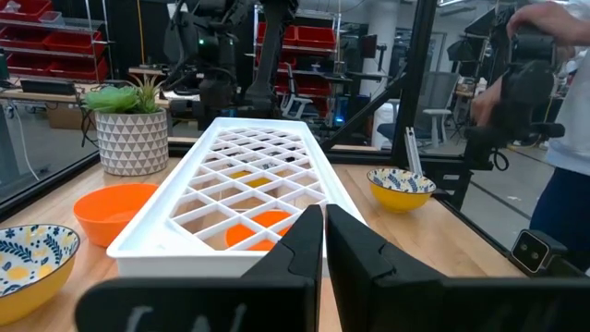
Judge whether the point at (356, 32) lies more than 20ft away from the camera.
No.
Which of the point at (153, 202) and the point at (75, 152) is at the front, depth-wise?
point at (153, 202)
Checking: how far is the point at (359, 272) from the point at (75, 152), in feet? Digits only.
13.0
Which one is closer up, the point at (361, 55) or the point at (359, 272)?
point at (359, 272)
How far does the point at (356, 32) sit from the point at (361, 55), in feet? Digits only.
3.7
